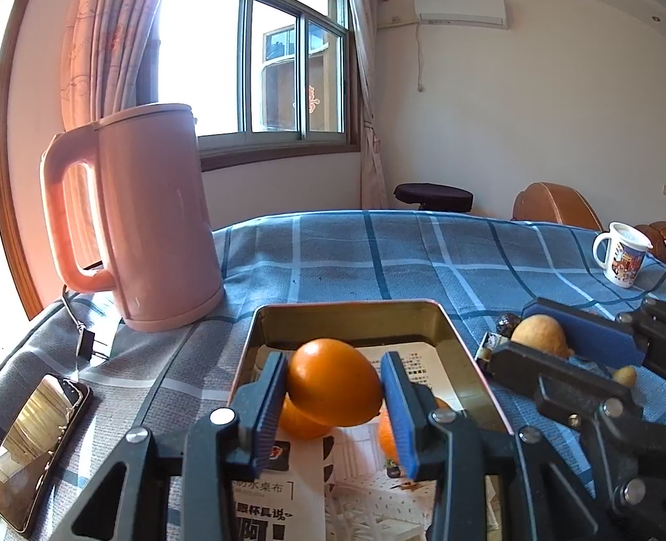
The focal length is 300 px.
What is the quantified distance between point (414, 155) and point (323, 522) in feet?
8.657

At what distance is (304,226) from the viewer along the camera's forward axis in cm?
41.1

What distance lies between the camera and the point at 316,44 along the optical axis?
1.679m

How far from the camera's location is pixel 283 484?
0.432 ft

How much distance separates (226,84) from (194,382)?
142.7 cm

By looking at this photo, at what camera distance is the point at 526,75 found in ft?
5.297

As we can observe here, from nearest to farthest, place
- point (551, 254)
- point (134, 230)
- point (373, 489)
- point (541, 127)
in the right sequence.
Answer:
1. point (373, 489)
2. point (134, 230)
3. point (551, 254)
4. point (541, 127)

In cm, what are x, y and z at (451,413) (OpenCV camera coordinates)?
(3.5, 4.2, 7.4)

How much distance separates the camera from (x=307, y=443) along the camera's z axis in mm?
161

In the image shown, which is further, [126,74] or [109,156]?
[126,74]

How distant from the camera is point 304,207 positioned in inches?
70.17

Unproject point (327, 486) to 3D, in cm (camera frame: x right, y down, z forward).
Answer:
(-0.3, 12.1, 13.3)

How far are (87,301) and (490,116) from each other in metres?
2.648

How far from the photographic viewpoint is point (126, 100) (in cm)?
59.9

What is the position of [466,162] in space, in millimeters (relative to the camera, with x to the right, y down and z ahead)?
(1119, -923, 2188)

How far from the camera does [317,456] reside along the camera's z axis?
15.2cm

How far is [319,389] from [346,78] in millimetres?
2441

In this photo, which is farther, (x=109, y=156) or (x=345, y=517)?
(x=109, y=156)

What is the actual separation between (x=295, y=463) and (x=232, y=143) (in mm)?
1373

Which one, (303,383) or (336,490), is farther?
(336,490)

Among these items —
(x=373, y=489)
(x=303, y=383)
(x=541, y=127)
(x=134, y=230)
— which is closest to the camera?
(x=303, y=383)

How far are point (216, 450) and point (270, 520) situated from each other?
0.098 metres

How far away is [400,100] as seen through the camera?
2.231 meters
